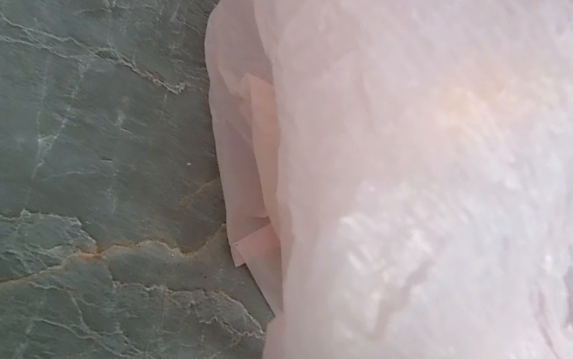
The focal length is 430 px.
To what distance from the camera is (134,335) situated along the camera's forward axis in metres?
0.157

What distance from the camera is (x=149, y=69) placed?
0.564 ft

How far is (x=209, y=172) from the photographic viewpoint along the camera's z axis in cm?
17.6

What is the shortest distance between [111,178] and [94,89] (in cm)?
3.2

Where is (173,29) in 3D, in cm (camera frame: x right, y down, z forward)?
(-4.7, -5.9, 17.8)

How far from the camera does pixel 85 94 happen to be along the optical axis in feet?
0.529

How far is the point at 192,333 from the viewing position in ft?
0.543

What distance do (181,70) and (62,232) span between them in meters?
0.073

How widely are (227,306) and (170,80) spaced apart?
8.7 centimetres

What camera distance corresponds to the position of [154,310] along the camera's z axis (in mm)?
161

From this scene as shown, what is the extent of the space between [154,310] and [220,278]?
0.087 ft

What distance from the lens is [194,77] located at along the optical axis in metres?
0.179

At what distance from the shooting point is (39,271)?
14.8cm

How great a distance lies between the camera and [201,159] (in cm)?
17.6

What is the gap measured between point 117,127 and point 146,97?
16mm

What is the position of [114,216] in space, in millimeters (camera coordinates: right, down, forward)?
(-63, 12, 160)

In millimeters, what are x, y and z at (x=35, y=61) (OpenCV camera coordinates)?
(-92, -41, 156)
